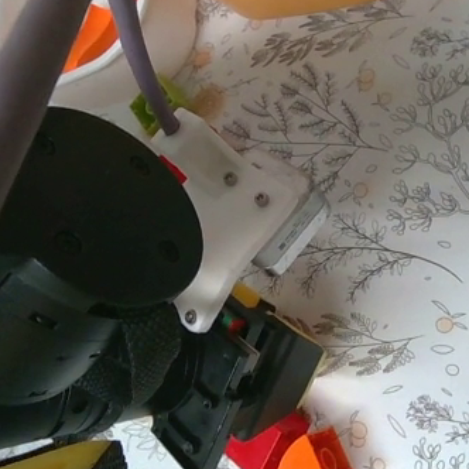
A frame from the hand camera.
Operator: Does the orange lego near (318, 466) lie within 34 cm of the gripper's fingertips in a direct line?
A. Yes
B. No
Robot: A
Operator: To open up space between the gripper and the red lego near (260, 451), which way should the gripper move sideways?
A. left
B. right
Robot: B
Operator: Determine whether a 9 cm forward translation of the gripper leaves the fingertips short of the point level with the red lego near (260, 451).
A. Yes
B. No
Robot: A
